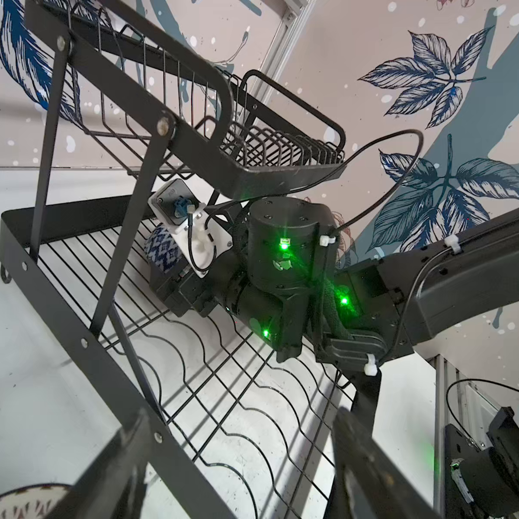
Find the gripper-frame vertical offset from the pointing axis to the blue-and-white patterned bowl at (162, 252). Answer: 8.7 centimetres down
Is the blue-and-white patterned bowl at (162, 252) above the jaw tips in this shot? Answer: yes
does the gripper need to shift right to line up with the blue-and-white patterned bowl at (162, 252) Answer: no
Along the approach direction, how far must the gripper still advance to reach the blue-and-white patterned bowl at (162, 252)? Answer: 28.7 centimetres
